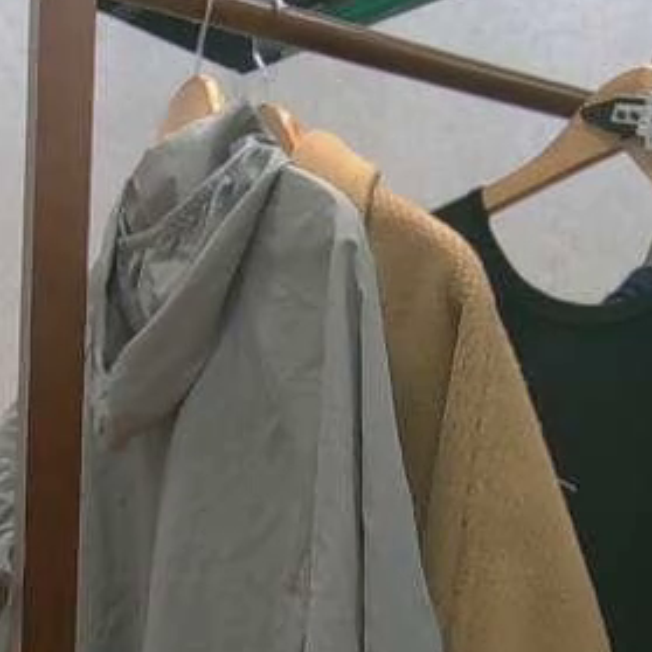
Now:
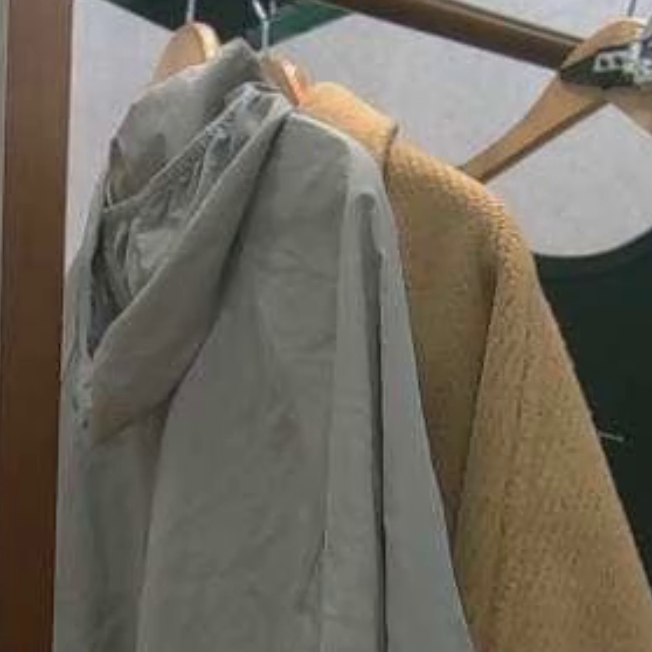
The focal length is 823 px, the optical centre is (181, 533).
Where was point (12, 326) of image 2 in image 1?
[40, 341]
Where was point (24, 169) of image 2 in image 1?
[51, 200]
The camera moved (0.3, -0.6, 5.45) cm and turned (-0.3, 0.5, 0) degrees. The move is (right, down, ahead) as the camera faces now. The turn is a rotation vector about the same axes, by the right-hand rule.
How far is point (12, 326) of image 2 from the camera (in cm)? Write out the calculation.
Same point in image 1: (40, 341)
Lens distortion: small
With the camera's turn undone = (40, 341) rotated by (0.3, -0.5, 0) degrees = (32, 336)
Shift in x = 32 − 12 = 20 px
Pixels from centre = 32 − 181 = -149 px
Depth = (focal length × move right − pixels from centre × move ahead) / shift = (823 × 0.3 − (-149) × 5.45) / 20 = (246.9 − (-812.05)) / 20 = 1058.95 / 20 = 52.9 cm
